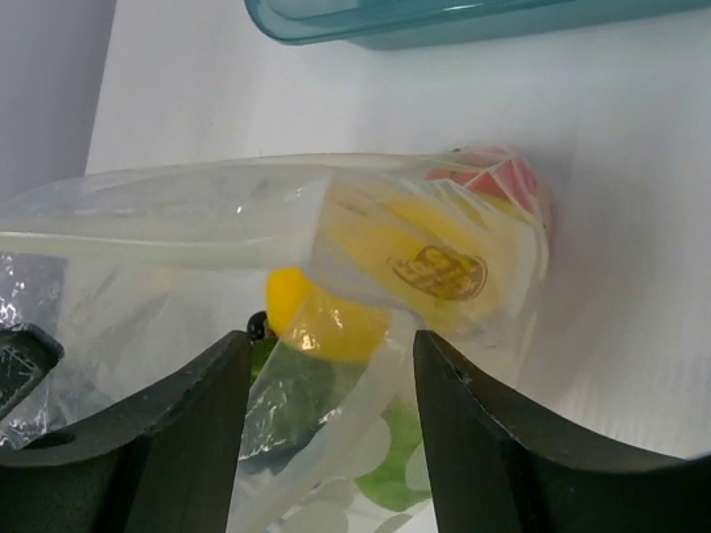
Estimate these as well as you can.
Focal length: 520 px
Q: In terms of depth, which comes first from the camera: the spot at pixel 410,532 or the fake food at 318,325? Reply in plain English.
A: Between the spot at pixel 410,532 and the fake food at 318,325, the one that comes first in depth is the fake food at 318,325.
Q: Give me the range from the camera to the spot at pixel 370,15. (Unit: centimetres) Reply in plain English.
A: The spot at pixel 370,15 is at a depth of 27.2cm.
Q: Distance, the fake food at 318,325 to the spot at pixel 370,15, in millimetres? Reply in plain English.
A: The fake food at 318,325 and the spot at pixel 370,15 sit about 177mm from each other.
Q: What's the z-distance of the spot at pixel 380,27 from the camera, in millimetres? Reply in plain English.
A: The distance from the camera to the spot at pixel 380,27 is 271mm.
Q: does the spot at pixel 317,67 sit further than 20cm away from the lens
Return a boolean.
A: True
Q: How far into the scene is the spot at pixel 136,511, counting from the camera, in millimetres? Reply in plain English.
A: The spot at pixel 136,511 sits 64mm from the camera.
